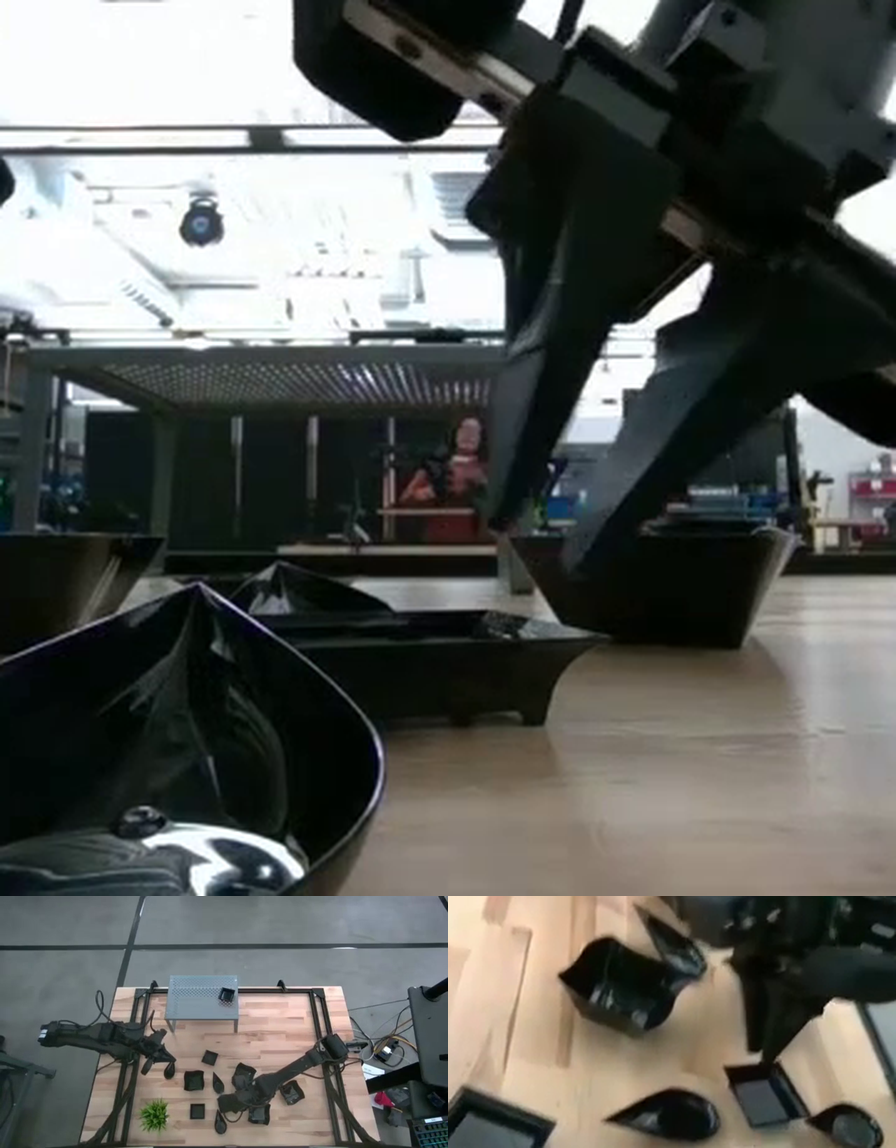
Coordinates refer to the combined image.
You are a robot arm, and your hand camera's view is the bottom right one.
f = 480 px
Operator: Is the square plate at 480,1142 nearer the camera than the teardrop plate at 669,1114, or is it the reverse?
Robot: The square plate.
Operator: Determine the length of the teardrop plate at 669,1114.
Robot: Approximately 6.6 cm.
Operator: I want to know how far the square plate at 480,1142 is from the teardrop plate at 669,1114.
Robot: Around 12.8 cm, point to point.
